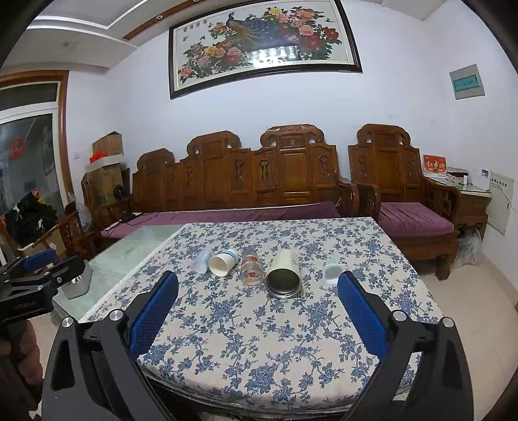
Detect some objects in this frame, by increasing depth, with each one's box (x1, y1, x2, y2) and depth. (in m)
1. white plastic cup: [323, 258, 346, 285], 0.485 m
2. white paper cup: [265, 249, 302, 299], 0.497 m
3. clear plastic cup: [240, 250, 264, 286], 0.588 m
4. white paper cup: [208, 249, 238, 277], 0.591 m
5. white plastic cup: [190, 248, 213, 274], 0.647 m
6. purple seat cushion: [378, 202, 454, 238], 0.971 m
7. purple seat cushion: [101, 201, 341, 238], 1.363 m
8. wooden armchair: [339, 124, 460, 280], 1.381 m
9. cardboard box: [81, 164, 130, 212], 1.533 m
10. carved wooden sofa: [131, 124, 339, 212], 1.557 m
11. cardboard box: [85, 164, 123, 207], 1.606 m
12. cardboard box: [92, 131, 124, 156], 1.748 m

